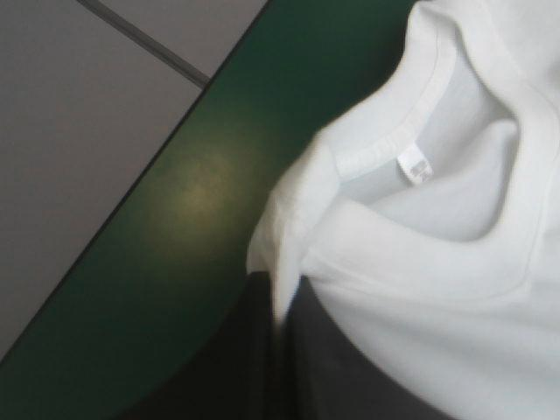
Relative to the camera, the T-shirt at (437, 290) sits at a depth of 20.0 centimeters.
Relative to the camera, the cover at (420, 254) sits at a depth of 19.8 centimeters.
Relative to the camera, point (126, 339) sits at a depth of 24.7 centimeters.
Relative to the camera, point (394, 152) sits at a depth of 21.6 centimeters.
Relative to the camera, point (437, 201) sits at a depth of 21.1 centimeters.
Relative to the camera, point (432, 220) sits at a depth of 21.0 centimeters.
